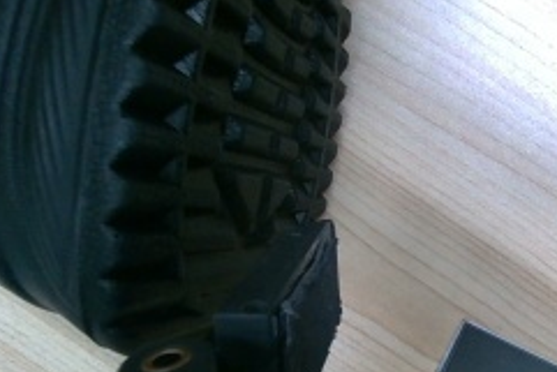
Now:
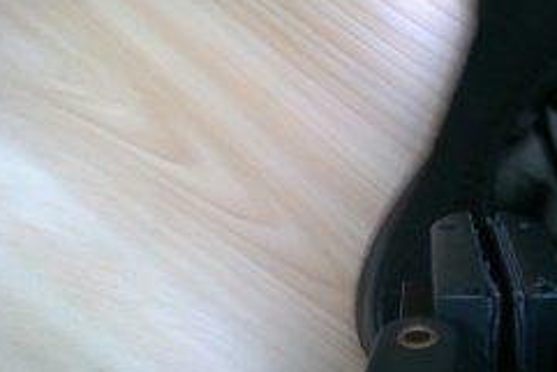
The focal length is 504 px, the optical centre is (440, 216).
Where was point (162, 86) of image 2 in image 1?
hidden
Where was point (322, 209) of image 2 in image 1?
hidden
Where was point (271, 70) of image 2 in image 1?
out of view
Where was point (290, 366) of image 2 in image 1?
hidden
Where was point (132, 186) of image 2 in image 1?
hidden
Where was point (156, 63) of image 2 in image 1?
out of view
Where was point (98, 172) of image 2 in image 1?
out of view
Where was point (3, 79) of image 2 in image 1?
out of view
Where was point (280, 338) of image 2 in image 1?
hidden
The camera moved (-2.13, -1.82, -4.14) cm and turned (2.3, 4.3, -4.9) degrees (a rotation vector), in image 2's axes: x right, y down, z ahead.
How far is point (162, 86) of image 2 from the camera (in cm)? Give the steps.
In image 1: hidden, so can't triangulate
Depth ≈ 19.3 cm
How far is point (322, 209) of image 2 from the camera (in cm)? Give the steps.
In image 1: hidden, so can't triangulate
Depth ≈ 19.9 cm
